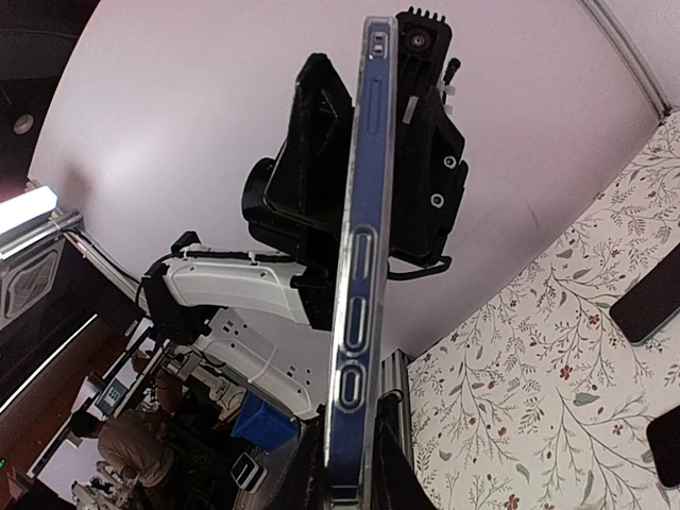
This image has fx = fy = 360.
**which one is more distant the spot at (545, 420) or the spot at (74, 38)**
The spot at (74, 38) is further away.

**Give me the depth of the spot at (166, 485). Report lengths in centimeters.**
Roughly 220.5 cm from the viewpoint.

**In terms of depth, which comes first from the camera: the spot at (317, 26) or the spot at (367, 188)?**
The spot at (367, 188), it seems.

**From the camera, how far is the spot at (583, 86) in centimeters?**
Roughly 48.6 cm from the viewpoint.

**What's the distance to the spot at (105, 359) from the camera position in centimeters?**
The spot at (105, 359) sits about 435.8 cm away.

